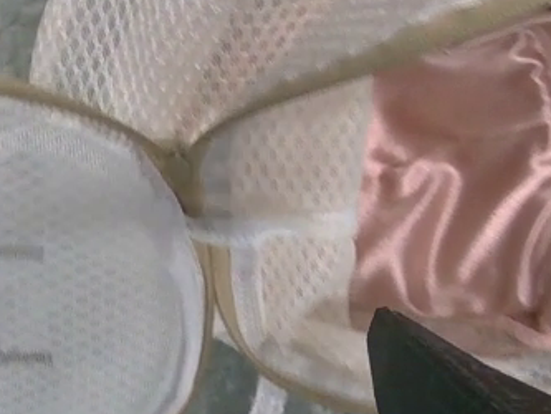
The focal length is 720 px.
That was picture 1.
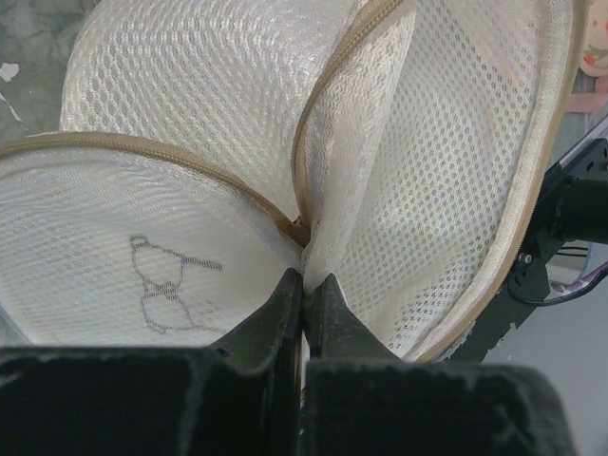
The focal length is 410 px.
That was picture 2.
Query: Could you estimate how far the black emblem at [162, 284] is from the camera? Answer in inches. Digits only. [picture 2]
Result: 7.2
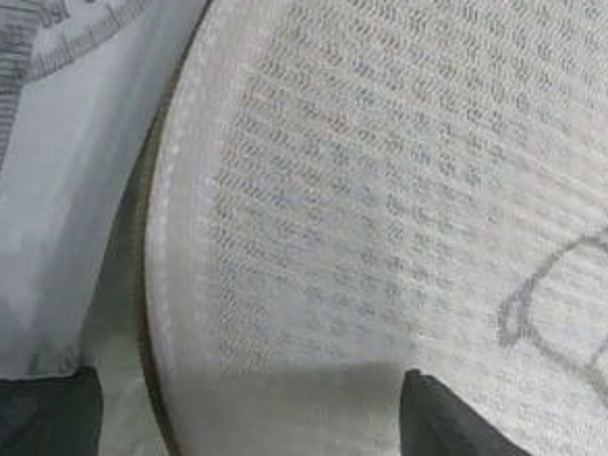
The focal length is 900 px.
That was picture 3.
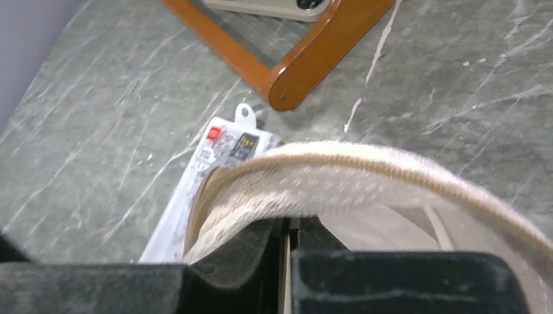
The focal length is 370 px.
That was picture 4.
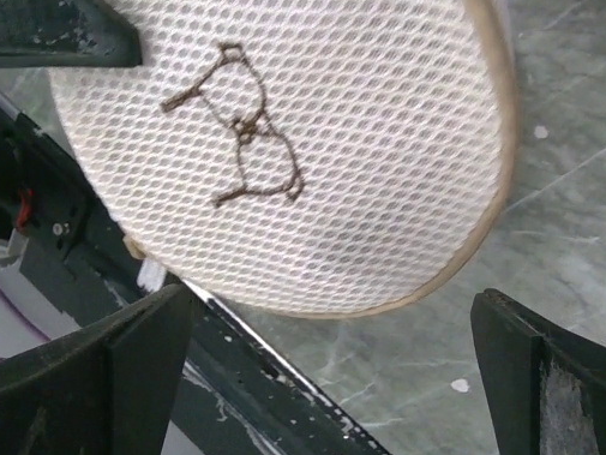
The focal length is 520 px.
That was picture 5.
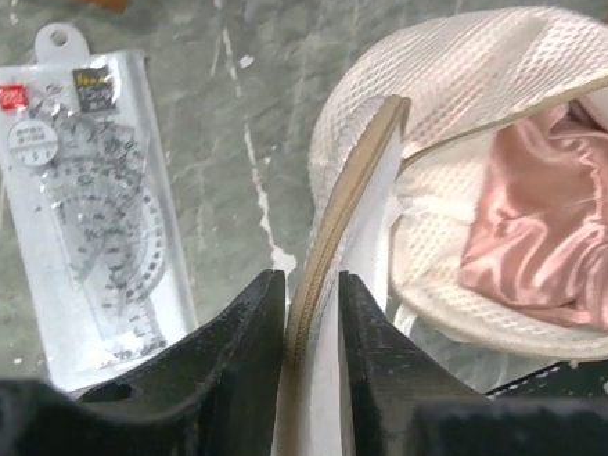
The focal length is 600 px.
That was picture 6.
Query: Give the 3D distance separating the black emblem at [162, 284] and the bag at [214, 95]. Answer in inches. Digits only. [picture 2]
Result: 3.3
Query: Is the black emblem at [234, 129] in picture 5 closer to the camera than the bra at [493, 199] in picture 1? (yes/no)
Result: yes
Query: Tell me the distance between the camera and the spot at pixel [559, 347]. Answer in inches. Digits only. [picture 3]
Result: 6.3
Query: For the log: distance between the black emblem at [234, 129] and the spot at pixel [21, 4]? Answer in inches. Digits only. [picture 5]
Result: 2.9
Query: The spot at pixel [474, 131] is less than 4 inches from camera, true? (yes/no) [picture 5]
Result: no
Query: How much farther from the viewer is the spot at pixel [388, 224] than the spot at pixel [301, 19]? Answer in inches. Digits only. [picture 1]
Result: 3.0
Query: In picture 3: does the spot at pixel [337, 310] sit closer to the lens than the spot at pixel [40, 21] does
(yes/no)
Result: no
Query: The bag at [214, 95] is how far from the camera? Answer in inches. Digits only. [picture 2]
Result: 6.7
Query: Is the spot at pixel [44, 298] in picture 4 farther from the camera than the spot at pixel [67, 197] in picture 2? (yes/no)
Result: no
